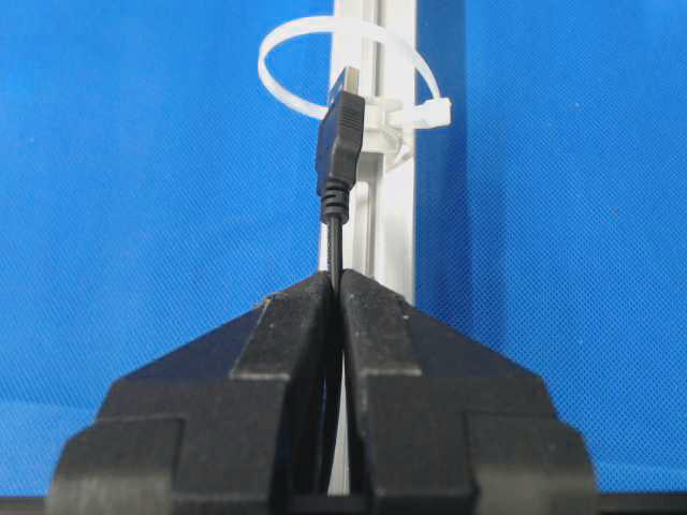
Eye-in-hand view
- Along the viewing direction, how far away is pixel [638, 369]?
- 219 millimetres
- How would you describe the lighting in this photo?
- Bright and fairly even
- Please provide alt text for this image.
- A black cable with a USB-style connector is held by dark gripper jaws in front of a white rail on a blue surface.
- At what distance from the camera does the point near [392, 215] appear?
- 215 millimetres
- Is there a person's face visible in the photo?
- No, there is no person's face visible in the photo.
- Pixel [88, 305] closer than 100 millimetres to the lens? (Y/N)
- N
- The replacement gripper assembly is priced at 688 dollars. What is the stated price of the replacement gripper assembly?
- The stated price of the replacement gripper assembly is 688 dollars.
